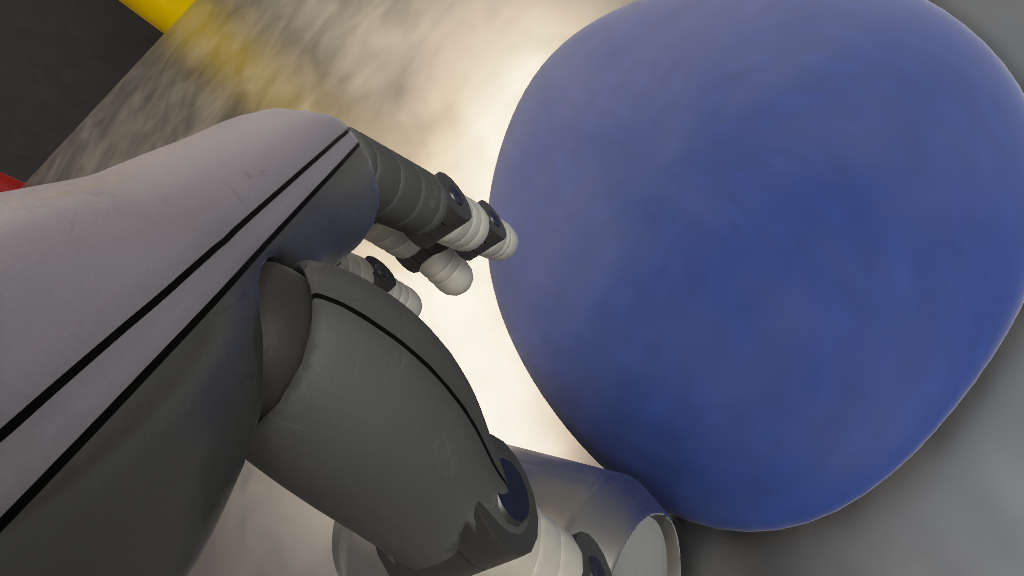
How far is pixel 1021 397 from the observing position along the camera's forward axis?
0.543ft

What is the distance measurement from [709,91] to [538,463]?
15.7 cm

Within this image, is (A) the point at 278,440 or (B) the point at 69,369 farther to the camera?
(A) the point at 278,440

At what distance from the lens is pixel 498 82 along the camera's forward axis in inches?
14.11

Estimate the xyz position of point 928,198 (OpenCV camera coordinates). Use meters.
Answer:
(0.120, -0.026, 0.173)

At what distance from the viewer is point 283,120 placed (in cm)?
10.4

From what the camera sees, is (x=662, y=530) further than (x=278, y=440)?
Yes

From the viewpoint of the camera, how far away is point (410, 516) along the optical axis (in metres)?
0.085

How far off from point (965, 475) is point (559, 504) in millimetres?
113

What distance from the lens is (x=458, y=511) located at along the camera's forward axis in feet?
0.291

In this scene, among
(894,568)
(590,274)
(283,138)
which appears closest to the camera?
(283,138)

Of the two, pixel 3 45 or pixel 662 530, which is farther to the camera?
pixel 3 45

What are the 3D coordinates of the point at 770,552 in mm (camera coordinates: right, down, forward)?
(79, 81, 183)

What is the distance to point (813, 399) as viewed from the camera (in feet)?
0.557

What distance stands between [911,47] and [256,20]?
2.099 feet

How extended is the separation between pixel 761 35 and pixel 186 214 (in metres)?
0.232

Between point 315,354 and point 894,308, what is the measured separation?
0.528ft

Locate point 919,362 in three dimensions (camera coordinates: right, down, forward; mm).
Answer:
(109, 20, 160)

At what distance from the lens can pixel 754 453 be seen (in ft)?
0.572

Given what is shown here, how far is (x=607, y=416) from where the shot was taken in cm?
20.9

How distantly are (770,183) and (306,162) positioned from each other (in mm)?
161

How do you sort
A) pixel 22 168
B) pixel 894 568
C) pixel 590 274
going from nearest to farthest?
pixel 894 568 → pixel 590 274 → pixel 22 168

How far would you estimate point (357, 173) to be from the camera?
4.31 inches
